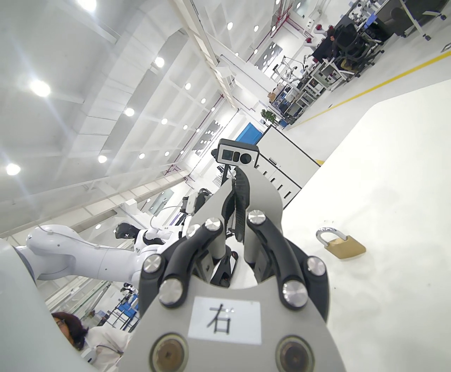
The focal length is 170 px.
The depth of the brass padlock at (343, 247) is 235 mm.
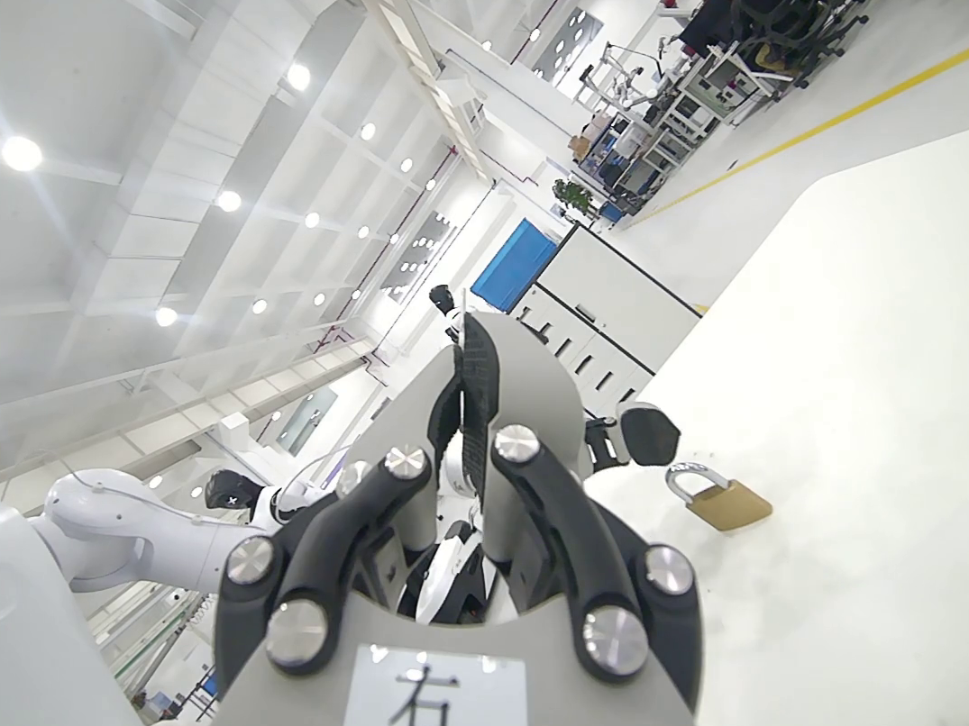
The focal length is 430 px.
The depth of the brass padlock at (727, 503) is 286 mm.
